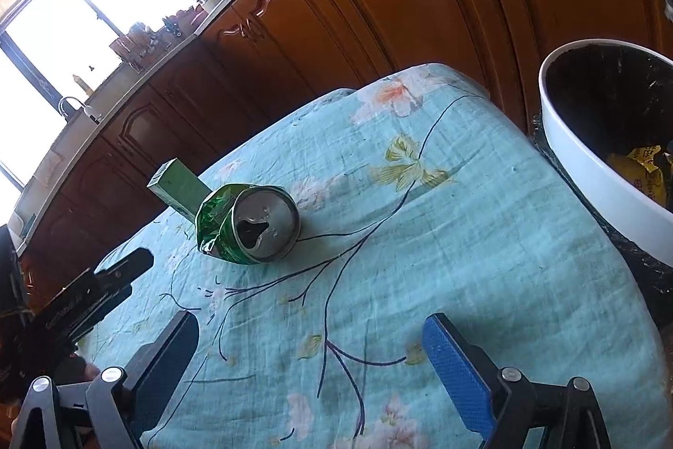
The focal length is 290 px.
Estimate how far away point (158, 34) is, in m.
1.346
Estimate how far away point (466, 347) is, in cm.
8.2
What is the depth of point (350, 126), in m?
0.265
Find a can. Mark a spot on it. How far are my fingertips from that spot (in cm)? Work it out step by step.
Where the fingertips would meet: pixel (310, 312), depth ≈ 12.9 cm
Can: pixel (243, 223), depth ≈ 19.4 cm
Ahead = object depth - fingertip depth = 19.4 - 12.9 = 6.5 cm
Right of the fingertips ≈ -4.5 cm
Down from the fingertips ≈ -4.3 cm
Straight-line distance = sqrt(ahead^2 + right^2 + down^2) = sqrt(6.5^2 + (-4.5)^2 + (-4.3)^2) = 9.0 cm
